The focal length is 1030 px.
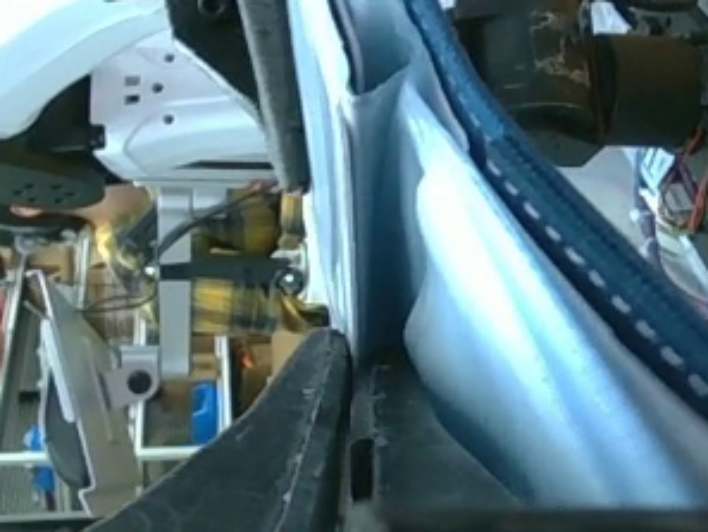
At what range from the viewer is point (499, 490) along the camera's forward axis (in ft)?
0.289

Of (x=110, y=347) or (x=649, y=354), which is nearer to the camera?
(x=649, y=354)

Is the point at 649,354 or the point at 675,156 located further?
the point at 675,156

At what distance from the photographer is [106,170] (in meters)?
0.555

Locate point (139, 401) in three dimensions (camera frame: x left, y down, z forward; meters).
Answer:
(0.208, 0.132, 1.016)

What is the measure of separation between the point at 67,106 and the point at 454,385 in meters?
0.456

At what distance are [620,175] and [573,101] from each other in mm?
177

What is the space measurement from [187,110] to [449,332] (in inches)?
17.43

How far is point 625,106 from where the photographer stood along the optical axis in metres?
0.539

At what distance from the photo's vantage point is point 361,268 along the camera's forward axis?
0.132m

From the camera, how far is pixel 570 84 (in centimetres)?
51.7

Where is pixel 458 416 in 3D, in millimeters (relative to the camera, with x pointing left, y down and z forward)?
(-12, 17, 116)

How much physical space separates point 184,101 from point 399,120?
0.433m

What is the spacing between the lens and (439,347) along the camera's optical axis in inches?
4.68

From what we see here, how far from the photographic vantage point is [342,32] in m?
0.123

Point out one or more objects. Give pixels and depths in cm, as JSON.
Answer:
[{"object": "pale pockets", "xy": [497, 308], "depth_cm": 10.6}, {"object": "stitched navy cover", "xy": [613, 282], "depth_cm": 9.5}]

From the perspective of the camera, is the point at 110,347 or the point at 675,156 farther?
the point at 110,347

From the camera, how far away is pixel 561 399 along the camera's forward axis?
0.321ft
